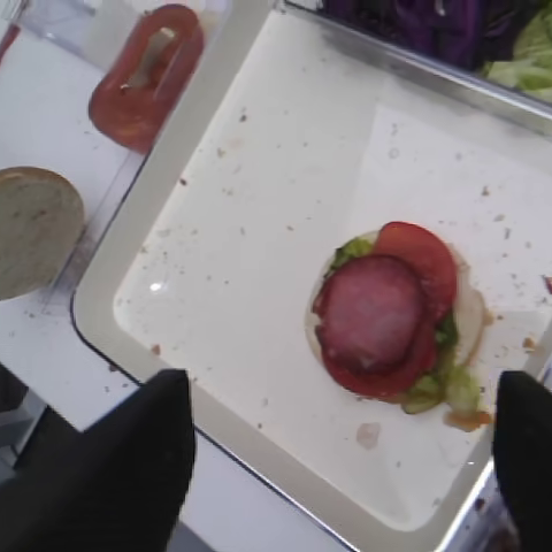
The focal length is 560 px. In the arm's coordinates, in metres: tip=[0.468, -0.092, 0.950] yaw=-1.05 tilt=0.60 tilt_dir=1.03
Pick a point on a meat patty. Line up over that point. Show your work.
Meat patty: pixel (370, 313)
Going straight down, the gripper lands at: (446, 371)
Offset right in the picture ≈ -0.033 m
Offset up in the picture ≈ 0.027 m
Picture right, in the arm's axes = (cos(yaw), sin(yaw)) = (cos(-1.05), sin(-1.05)) = (0.498, -0.867)
Picture up, in the arm's axes = (-sin(yaw), cos(yaw)) = (0.867, 0.498)
Move = offset right · picture right + offset up · picture up = -0.033 · (0.498, -0.867) + 0.027 · (0.867, 0.498) = (0.007, 0.042) m
Target = tip + move = (0.468, -0.092) + (0.007, 0.042) = (0.475, -0.050) m
Distance to move = √(0.007² + 0.042²) = 0.043 m
Lined up before the move (within 0.02 m)? 0.043 ≥ 0.02, so no
